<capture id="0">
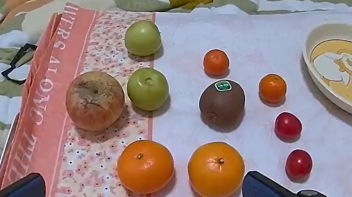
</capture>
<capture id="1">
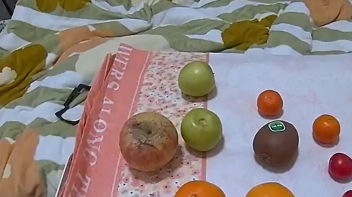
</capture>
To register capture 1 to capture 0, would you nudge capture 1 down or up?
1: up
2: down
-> 1
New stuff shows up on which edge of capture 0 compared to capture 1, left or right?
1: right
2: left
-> 1
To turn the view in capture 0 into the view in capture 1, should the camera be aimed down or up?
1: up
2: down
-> 1
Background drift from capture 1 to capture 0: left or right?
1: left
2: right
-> 1
